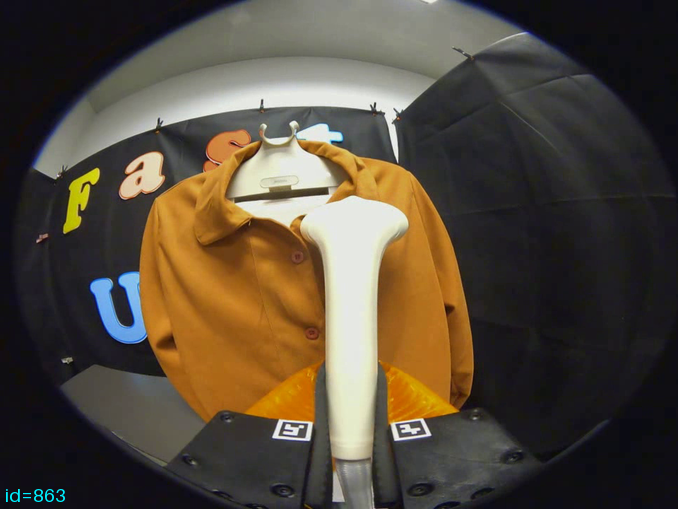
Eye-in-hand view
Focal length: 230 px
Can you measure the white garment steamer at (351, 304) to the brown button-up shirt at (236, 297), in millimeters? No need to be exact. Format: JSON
{"answer_mm": 174}

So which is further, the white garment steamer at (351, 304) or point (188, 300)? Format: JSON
{"answer": "point (188, 300)"}

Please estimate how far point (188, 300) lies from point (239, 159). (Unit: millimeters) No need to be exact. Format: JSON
{"answer_mm": 224}

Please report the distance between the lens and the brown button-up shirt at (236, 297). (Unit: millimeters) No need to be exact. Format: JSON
{"answer_mm": 243}

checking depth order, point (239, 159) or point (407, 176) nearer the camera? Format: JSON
{"answer": "point (239, 159)"}

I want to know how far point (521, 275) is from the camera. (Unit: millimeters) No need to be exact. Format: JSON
{"answer_mm": 464}

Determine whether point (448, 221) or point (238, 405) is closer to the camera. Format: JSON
{"answer": "point (238, 405)"}

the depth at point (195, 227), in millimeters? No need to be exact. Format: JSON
{"answer_mm": 250}

